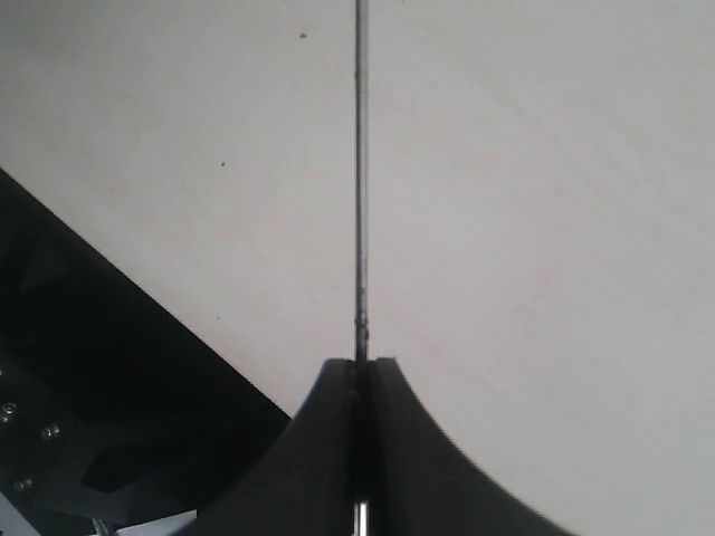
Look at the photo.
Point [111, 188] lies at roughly 320 mm from the camera.
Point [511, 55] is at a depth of 242 mm.
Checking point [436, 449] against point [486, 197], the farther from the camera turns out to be point [486, 197].
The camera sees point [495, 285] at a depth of 250 mm.
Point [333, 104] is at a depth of 271 mm.
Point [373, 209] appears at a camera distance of 267 mm.
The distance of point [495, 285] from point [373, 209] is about 67 mm.
